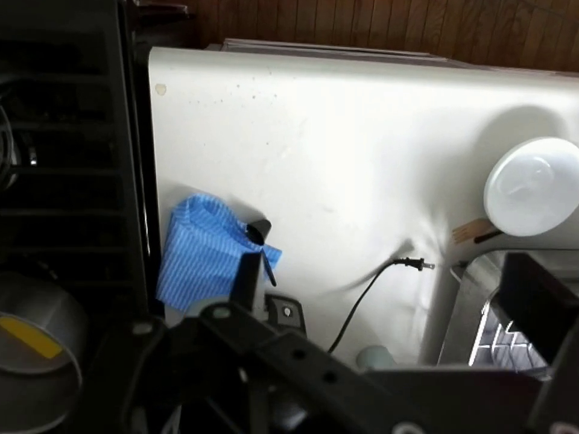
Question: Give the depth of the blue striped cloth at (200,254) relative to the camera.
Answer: About 55.2 centimeters

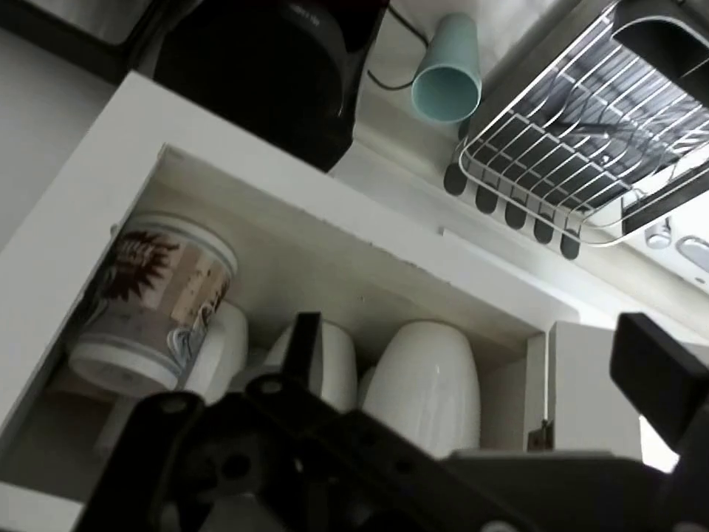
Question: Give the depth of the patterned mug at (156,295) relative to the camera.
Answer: About 37.4 centimeters

